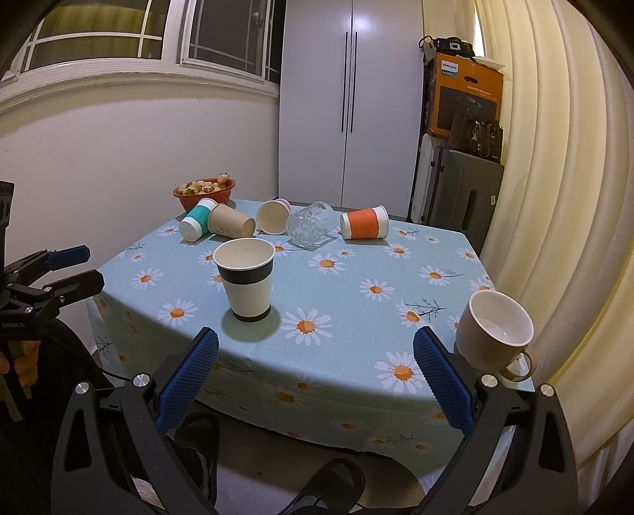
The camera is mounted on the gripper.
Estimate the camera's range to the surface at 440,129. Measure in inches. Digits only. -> 42.8
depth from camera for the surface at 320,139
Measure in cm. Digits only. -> 155.6
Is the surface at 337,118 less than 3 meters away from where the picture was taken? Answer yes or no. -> yes
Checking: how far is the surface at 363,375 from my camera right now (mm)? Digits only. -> 241
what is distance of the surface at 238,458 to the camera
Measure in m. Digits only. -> 0.436
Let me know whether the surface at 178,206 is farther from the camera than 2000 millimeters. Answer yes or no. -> no
